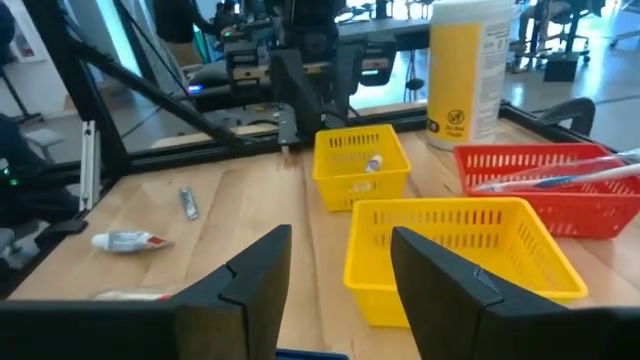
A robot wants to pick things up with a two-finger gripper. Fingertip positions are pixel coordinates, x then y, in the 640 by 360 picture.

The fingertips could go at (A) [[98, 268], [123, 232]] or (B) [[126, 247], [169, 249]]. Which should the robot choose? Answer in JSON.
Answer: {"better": "A", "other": "finger_hits_object"}

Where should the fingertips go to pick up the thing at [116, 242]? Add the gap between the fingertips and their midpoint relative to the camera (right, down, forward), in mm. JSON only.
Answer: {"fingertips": [[132, 266], [161, 232]], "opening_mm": 59, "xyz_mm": [-199, 78, 381]}

